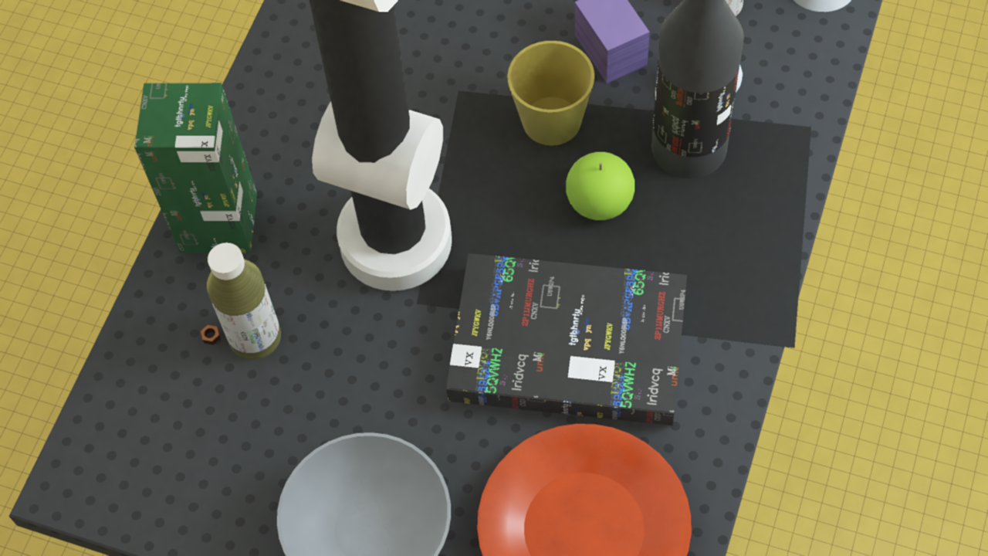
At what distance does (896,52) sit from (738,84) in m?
1.286

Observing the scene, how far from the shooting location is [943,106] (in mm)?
2799

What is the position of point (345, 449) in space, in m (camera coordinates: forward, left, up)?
(1.496, 0.134, -0.154)

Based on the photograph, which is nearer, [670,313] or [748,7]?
[670,313]

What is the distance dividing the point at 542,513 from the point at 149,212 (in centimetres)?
145.4

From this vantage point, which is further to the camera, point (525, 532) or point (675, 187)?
point (675, 187)

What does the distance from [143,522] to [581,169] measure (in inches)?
20.73

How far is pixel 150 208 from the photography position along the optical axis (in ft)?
9.090

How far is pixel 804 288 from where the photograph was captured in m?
2.648

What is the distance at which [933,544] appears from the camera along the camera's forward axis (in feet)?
8.000

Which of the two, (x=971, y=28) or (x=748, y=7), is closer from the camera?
(x=748, y=7)

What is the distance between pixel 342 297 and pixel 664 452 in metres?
0.346

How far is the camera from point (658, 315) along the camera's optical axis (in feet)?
5.094

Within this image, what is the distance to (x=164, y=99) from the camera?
4.894 feet

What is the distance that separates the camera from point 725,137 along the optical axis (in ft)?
5.301

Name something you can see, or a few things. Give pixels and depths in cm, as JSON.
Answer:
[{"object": "cup", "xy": [551, 88], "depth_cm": 169.3}, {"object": "bottle", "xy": [241, 303], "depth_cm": 148.4}]

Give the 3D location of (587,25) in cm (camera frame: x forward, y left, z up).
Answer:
(169.1, -9.5, 25.7)

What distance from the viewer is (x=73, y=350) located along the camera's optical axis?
104.34 inches
